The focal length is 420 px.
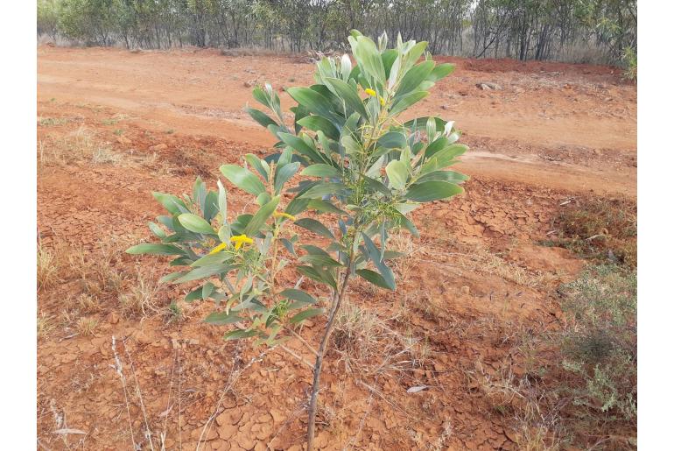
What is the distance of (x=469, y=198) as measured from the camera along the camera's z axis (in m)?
4.59

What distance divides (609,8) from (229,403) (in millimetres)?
13523

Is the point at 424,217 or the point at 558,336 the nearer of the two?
the point at 558,336

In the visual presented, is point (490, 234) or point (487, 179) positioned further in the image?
point (487, 179)

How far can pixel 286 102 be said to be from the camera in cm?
911

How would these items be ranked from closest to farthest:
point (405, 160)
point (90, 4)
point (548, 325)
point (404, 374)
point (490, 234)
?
point (405, 160)
point (404, 374)
point (548, 325)
point (490, 234)
point (90, 4)

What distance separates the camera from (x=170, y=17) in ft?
66.6

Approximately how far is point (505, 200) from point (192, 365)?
145 inches

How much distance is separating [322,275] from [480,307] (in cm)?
164

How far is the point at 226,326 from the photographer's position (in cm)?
244

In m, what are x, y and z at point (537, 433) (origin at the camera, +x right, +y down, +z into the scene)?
(0.82, 0.85, 1.71)

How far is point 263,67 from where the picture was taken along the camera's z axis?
1332 cm

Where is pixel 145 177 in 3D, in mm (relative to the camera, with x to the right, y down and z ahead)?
(-1970, -496, 4312)

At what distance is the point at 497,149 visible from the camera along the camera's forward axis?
249 inches

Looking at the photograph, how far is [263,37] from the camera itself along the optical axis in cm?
1866

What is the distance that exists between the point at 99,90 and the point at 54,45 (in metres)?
14.6

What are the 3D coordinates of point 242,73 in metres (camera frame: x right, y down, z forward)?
(-2.79, -4.49, 12.41)

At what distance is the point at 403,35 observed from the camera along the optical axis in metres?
16.6

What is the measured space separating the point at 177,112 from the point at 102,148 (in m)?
3.41

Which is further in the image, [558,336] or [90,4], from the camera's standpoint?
[90,4]

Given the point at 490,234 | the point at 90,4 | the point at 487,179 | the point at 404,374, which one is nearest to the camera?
the point at 404,374

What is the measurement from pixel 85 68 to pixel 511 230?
14.6m

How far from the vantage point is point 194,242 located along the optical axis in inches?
46.1
